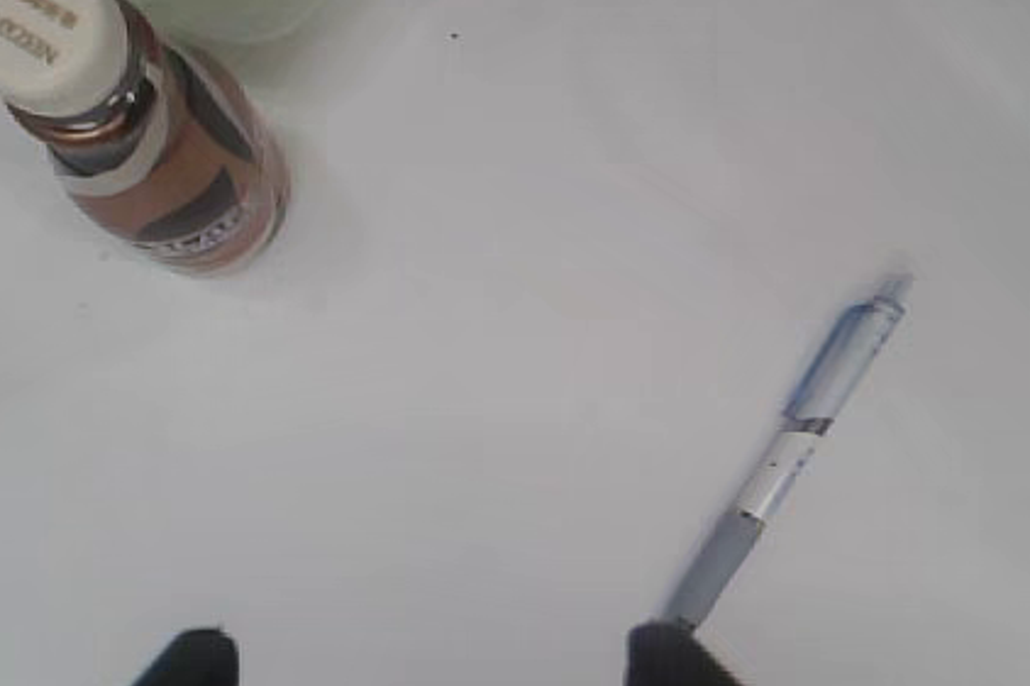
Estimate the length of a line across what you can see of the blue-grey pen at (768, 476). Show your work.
Real size ≈ 13.6 cm
Opposite edges: (674, 623), (898, 276)
Size in the image = √((898 − 674)² + (623 − 276)²) = 413 px
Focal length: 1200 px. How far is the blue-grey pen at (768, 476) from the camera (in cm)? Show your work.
Distance from the camera = focal length × real size ÷ size in the image = 1200 × 13.6 ÷ 413 = 39.5 cm
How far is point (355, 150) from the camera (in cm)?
41.4
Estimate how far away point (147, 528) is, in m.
0.411
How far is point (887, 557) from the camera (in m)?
0.395
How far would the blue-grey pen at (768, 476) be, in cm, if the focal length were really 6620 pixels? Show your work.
Distance from the camera = focal length × real size ÷ size in the image = 6620 × 13.6 ÷ 413 = 218.0 cm
